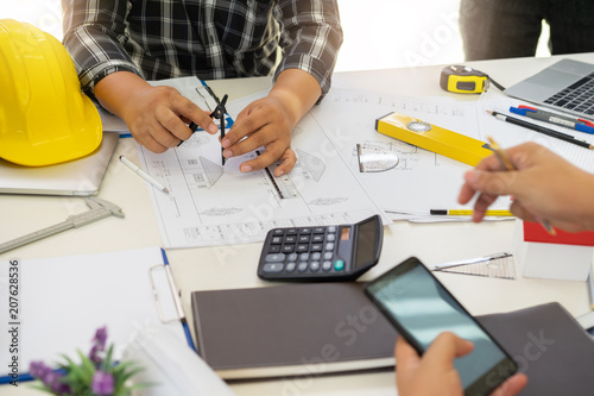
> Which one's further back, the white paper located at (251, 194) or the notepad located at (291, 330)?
white paper
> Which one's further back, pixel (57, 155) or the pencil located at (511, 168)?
pixel (57, 155)
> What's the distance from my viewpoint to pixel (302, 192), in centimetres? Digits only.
132
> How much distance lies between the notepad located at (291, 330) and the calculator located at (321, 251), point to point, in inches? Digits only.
6
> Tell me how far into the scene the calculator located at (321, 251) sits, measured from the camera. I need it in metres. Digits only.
1.16
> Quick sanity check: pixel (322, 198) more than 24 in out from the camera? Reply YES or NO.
YES
